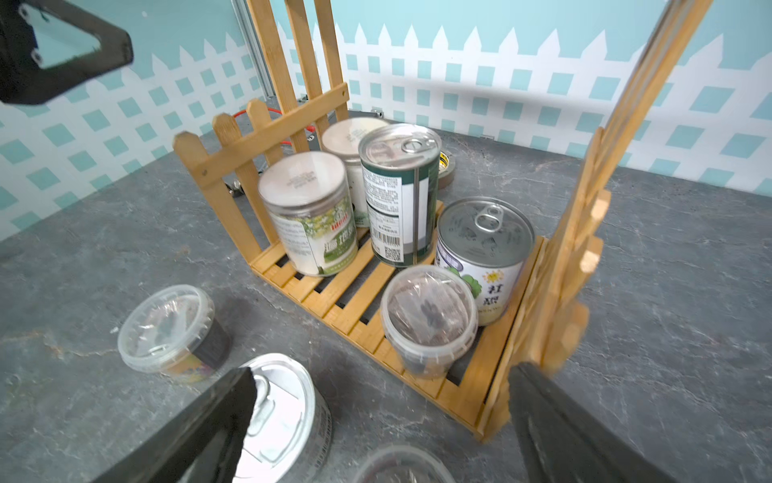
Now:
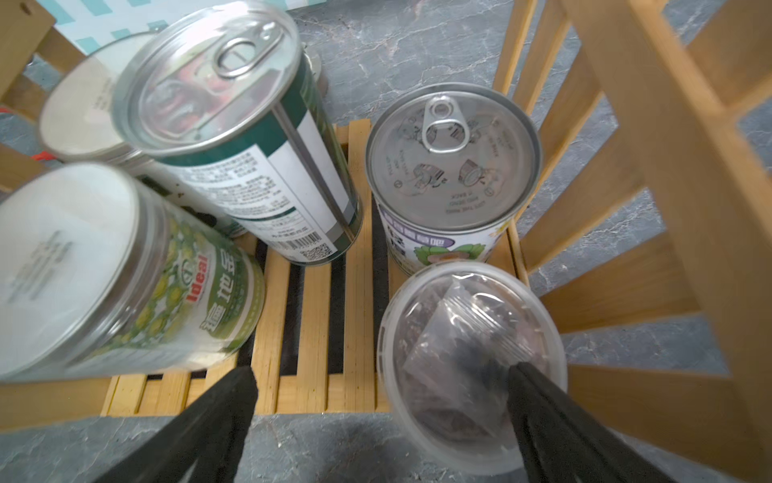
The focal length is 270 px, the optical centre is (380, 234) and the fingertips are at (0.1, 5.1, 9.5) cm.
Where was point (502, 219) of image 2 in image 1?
[491, 269]
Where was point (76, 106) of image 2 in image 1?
[338, 134]
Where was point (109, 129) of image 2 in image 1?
[353, 147]
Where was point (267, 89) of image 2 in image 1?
[416, 161]
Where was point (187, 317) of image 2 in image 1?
[325, 234]
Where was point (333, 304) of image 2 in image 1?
[382, 289]
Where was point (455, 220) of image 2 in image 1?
[469, 257]
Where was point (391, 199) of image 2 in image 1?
[444, 233]
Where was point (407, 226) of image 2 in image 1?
[445, 248]
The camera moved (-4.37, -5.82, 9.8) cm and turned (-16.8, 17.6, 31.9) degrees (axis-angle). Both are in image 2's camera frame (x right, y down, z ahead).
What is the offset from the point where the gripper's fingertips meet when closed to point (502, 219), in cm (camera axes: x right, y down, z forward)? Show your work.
Match in image 1: (491, 269)
Lens distortion: small
Corrected for the turn = (491, 269) rotated by (16.8, -17.6, -31.9) degrees = (388, 153)
Parallax in x = 388 - 502 = -114 px
Pixels from centre = 388 - 380 = 8 px
Depth = (focal length × move right - pixels from centre × move ahead) / parallax = (270 × (-4.37) - 8 × 9.8) / (-114) = (-1179.9 - 78.4) / (-114) = -1258.3 / (-114) = 11.0 cm
Right of the camera = (x - centre x) × depth / focal length = (502 - 380) × 11.0 / 270 = 5.0 cm
Down from the camera = (y - centre y) × depth / focal length = (219 - 234) × 11.0 / 270 = -0.6 cm
From the fingertips = (right, down, depth) - fingertips = (5.0, -0.6, 11.0) - (0.1, 5.1, 9.5) = (4.9, -5.7, 1.5) cm
Would the fingertips close on that exact spot? no
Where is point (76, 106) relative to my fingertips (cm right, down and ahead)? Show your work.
Match in image 1: (338, 134)
Lens distortion: small, but non-square pixels can throw off triangulation
Depth by eye ≈ 14.5 cm
Right of the camera ≈ -16.4 cm
Down from the camera ≈ -6.4 cm
From the fingertips = (right, down, depth) - fingertips = (-16.4, -6.4, 14.5) - (0.1, 5.1, 9.5) = (-16.5, -11.5, 5.0) cm
Would the fingertips close on that exact spot? no
